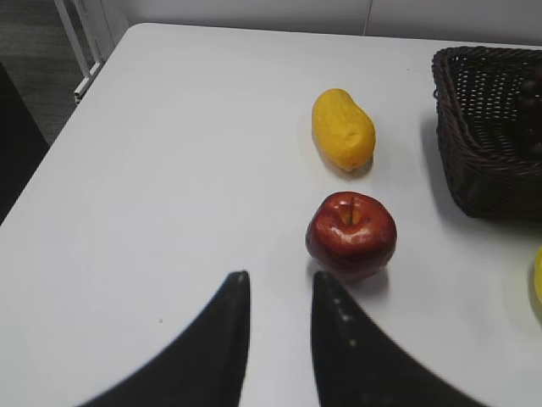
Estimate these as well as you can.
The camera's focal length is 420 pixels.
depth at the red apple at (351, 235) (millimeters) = 319
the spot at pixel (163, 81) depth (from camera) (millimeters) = 547
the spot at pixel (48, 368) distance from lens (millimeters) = 320
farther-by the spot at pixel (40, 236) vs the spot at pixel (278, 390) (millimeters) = 85
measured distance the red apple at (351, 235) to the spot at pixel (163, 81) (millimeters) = 353
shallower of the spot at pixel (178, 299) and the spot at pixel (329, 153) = spot at pixel (178, 299)
